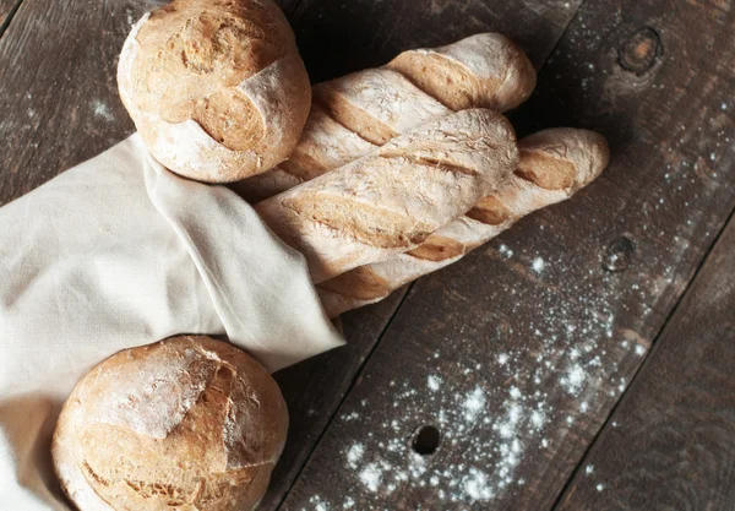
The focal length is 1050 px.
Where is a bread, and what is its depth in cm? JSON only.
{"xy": [397, 104], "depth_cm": 82.2}
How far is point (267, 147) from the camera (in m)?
0.783
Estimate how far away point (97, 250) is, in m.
0.800
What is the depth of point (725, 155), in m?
0.908
